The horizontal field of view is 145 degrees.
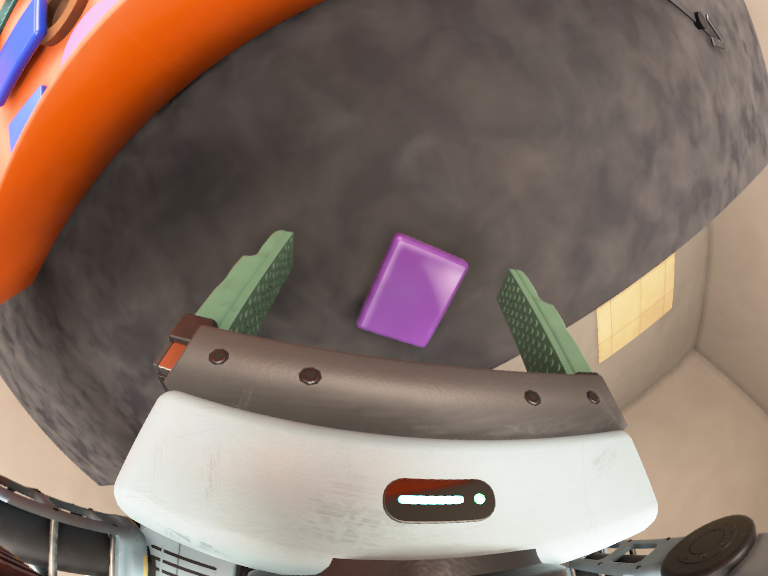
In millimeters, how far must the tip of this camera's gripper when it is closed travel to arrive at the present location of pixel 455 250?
42

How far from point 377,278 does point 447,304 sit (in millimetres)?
45

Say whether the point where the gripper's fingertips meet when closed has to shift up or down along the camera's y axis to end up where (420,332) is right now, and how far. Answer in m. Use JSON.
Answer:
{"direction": "down", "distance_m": 0.038}

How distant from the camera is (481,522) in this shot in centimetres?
3.7

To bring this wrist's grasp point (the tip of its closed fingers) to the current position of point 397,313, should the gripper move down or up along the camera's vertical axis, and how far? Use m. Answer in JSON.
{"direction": "down", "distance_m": 0.026}

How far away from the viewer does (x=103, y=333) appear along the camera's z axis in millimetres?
177

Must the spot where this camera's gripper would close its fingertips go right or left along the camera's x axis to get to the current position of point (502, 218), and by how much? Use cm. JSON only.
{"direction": "right", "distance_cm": 6.2}

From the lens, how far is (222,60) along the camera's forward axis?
118mm

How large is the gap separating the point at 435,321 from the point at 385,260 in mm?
50

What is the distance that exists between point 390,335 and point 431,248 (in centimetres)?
5.8

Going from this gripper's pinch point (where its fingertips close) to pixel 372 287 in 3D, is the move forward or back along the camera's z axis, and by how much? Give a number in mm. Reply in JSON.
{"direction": "forward", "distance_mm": 20}

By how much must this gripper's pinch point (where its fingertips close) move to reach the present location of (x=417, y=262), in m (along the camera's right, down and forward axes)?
(0.009, -0.003, 0.014)

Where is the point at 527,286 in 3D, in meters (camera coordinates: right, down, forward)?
(0.069, -0.001, 0.135)

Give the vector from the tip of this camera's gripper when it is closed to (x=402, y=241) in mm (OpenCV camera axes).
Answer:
(1, -14, 9)

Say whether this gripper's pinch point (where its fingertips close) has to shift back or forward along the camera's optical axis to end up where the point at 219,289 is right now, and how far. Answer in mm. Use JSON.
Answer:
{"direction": "back", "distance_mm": 57}

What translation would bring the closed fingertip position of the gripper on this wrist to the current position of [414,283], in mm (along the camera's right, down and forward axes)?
(8, 8, 19)

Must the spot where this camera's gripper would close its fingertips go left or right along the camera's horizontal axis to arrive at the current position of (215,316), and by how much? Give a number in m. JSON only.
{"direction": "left", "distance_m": 0.061}

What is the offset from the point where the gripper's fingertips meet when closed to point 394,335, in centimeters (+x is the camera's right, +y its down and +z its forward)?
(-0.3, 4.0, 3.2)

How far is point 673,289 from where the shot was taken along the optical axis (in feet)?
3.740

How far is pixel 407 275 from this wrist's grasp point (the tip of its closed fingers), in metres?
0.018
